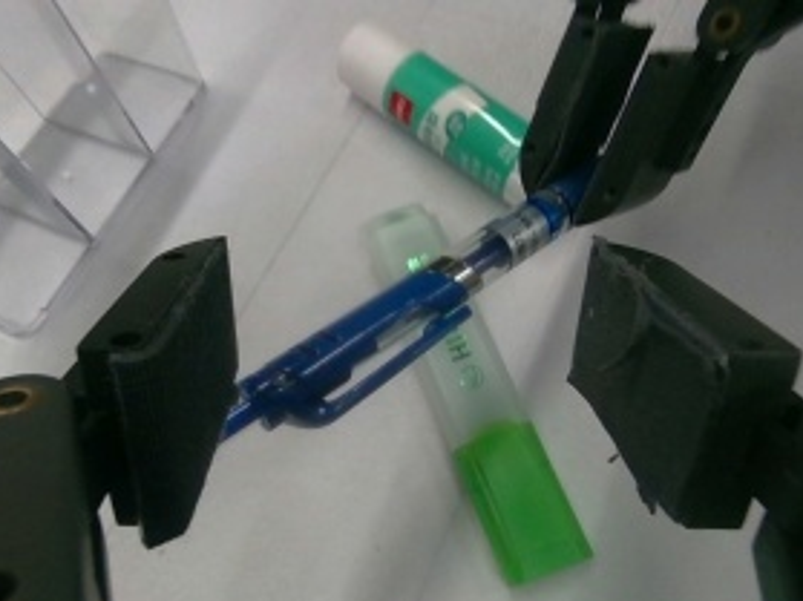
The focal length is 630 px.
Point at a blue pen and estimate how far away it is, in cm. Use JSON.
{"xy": [418, 309], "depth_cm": 12.6}
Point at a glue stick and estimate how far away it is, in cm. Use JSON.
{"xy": [447, 113], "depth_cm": 20.7}
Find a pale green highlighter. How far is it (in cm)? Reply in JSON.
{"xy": [507, 473], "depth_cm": 16.8}
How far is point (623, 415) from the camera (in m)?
0.099
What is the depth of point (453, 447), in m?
0.179
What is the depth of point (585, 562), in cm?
17.1
